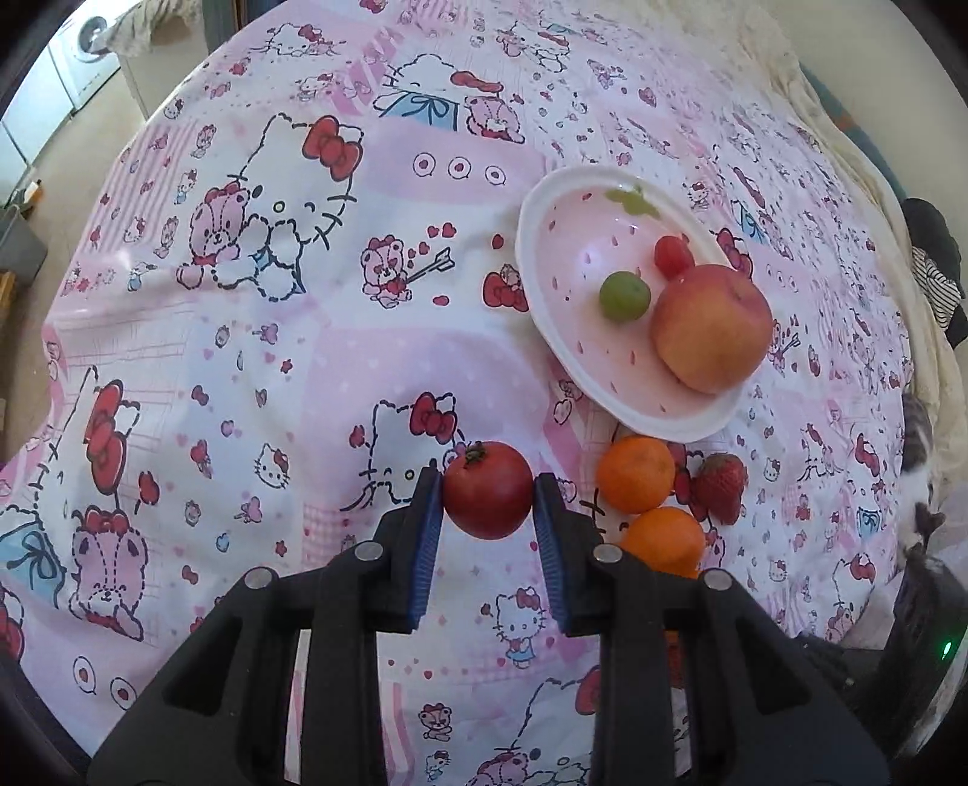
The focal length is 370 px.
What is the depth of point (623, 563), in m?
0.074
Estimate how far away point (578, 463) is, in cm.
19.6
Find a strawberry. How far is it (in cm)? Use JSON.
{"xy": [719, 487], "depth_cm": 18.7}
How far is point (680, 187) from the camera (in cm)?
26.6
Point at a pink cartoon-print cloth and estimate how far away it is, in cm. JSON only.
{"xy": [273, 363], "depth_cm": 14.5}
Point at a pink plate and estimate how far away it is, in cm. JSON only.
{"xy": [533, 241], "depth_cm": 20.2}
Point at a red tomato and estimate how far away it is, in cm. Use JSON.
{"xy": [487, 504], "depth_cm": 11.0}
